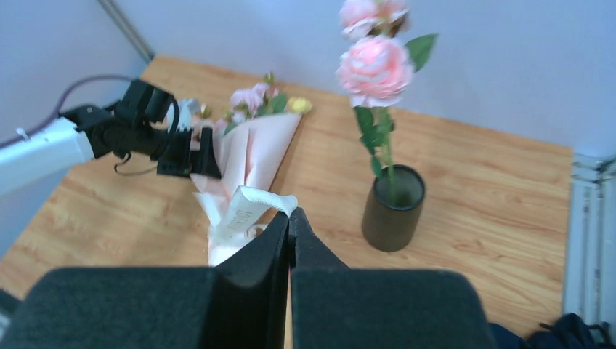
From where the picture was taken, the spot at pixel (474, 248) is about 58.2 cm away.
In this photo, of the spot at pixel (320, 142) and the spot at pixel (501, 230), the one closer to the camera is the spot at pixel (501, 230).
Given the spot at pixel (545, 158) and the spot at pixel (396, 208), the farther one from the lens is the spot at pixel (545, 158).
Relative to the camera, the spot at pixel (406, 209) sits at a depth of 41.2 cm.
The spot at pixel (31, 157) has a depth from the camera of 39.8 cm.
